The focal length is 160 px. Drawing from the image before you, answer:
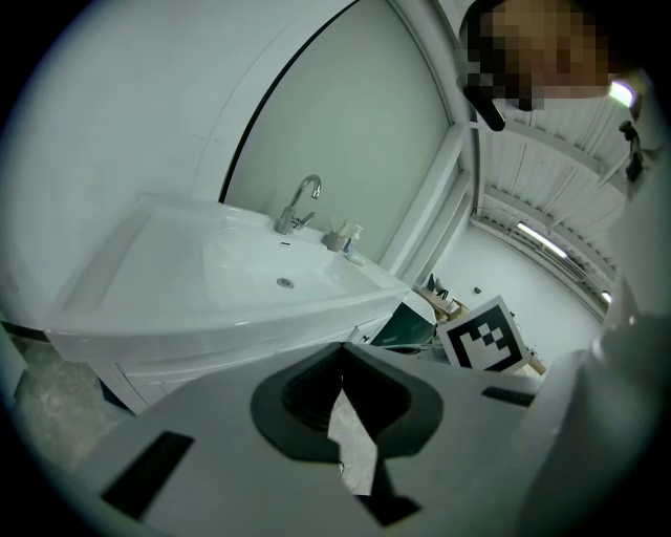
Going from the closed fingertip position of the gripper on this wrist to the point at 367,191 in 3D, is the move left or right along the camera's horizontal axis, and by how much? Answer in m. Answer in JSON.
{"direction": "right", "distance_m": 0.195}

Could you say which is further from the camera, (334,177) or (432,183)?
(432,183)

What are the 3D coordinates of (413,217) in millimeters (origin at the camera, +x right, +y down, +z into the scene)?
(790, -516, 1557)

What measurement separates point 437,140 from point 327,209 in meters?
1.560

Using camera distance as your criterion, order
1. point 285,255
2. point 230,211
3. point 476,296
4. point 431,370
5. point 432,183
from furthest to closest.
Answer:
point 476,296 > point 432,183 > point 285,255 > point 230,211 > point 431,370

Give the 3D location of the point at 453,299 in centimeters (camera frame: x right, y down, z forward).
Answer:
(191.7, 56.7, 229.5)

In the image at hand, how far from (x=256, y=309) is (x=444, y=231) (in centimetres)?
275.6

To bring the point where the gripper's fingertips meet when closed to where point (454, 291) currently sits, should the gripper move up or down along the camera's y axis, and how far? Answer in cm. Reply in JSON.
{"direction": "down", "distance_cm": 61.6}

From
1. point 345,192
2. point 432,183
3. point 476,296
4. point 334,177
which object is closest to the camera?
point 334,177

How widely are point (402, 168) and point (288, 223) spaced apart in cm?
113.6

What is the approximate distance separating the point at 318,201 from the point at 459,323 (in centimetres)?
89.8

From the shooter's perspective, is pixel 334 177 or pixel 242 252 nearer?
pixel 242 252

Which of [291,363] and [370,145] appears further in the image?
[370,145]

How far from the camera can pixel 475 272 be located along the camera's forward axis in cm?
338.1

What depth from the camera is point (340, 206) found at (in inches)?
39.12

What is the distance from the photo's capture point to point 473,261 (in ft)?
11.231

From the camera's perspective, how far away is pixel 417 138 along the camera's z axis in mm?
1091

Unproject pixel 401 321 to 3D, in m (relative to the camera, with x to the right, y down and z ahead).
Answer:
(0.414, 0.375, 0.991)

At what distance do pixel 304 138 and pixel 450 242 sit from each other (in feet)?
10.897

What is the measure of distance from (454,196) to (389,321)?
2404 millimetres

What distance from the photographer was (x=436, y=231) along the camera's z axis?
2.267m

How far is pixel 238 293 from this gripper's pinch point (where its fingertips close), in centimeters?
41.8

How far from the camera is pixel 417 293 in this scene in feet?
6.968

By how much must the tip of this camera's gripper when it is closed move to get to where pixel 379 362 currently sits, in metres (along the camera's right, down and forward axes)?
(0.013, -0.003, -0.037)

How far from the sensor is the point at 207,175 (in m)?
0.381

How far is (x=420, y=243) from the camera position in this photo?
2.367m

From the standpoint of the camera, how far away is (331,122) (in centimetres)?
64.6
